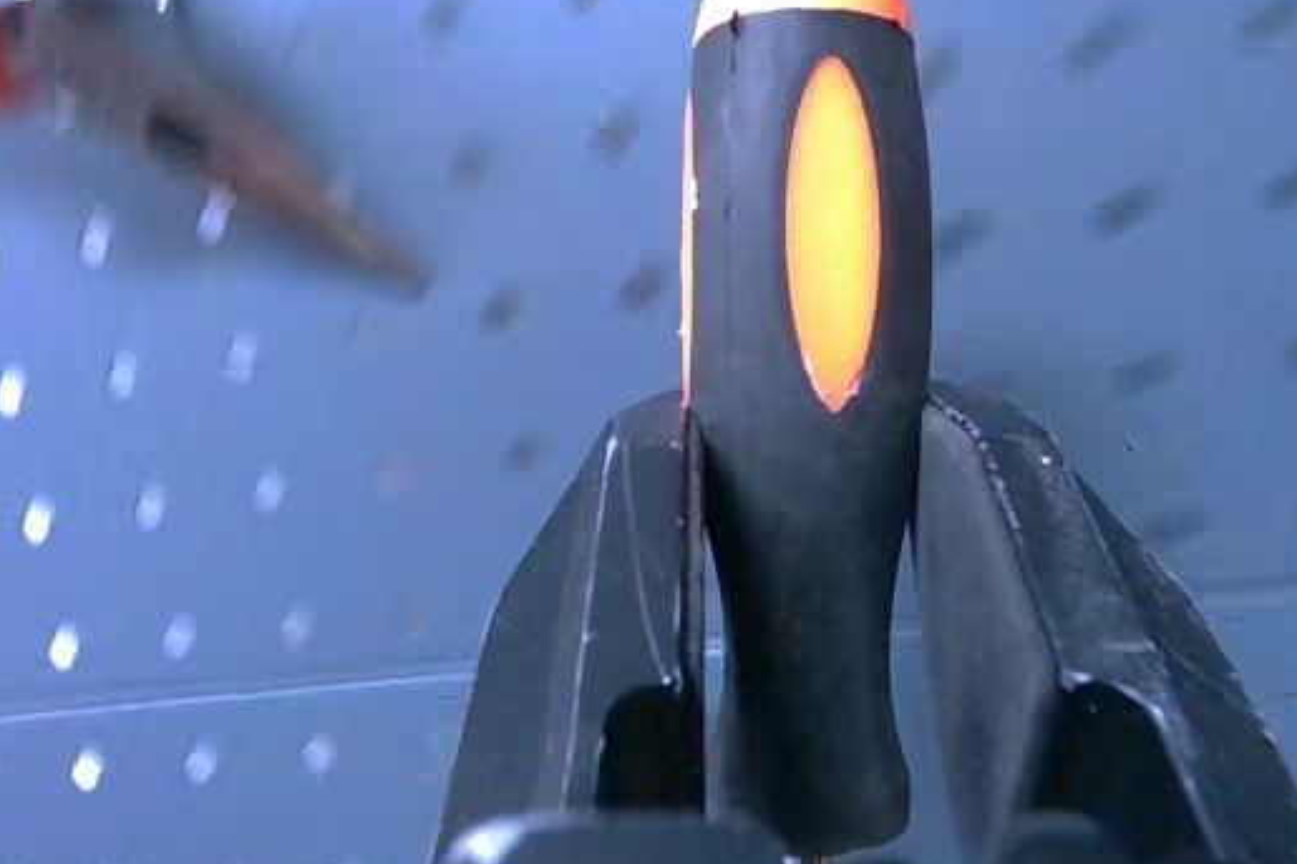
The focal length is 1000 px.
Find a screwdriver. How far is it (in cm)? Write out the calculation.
Position in the image: (807, 210)
Opposite edges: (686, 399), (925, 399)
Size in the image = 925 − 686 = 239 px
Actual size ≈ 2.1 cm
Depth = focal length × actual size / size in the image = 1000 × 2.1 / 239 = 8.8 cm
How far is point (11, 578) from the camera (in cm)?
16.9
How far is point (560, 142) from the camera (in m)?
0.15
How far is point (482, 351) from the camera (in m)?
0.15
